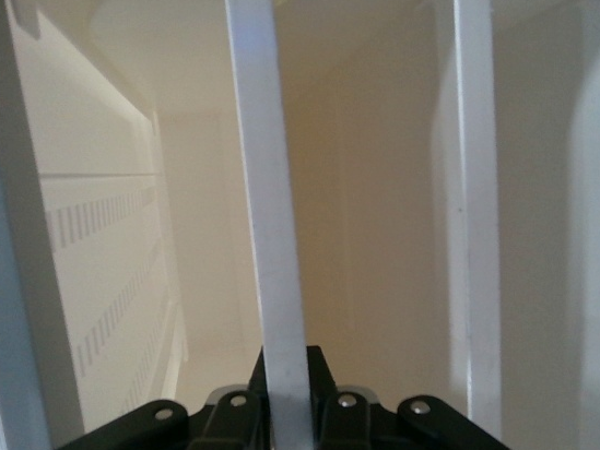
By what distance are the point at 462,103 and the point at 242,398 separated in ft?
0.35

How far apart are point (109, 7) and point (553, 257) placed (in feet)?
0.67

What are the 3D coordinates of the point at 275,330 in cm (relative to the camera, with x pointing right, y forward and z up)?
(-0.6, 11.4, -2.8)

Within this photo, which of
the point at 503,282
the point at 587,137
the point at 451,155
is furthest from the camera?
the point at 503,282

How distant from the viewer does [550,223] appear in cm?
18.4

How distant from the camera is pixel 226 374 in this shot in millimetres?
442

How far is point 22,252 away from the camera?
103mm

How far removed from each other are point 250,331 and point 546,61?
383 millimetres

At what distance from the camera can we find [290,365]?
0.12m

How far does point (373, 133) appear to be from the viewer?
0.21 metres

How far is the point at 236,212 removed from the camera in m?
0.46

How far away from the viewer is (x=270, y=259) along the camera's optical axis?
11.0 cm

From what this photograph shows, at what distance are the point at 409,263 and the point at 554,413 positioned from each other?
101 millimetres

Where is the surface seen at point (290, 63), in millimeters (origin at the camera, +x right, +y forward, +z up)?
(-6, 256, 97)

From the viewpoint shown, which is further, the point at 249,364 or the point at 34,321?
the point at 249,364

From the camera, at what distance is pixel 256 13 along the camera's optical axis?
0.331 ft

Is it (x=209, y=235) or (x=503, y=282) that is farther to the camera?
(x=209, y=235)

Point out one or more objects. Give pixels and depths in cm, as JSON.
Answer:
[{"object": "thin drawer handle", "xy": [269, 198], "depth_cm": 10.8}]
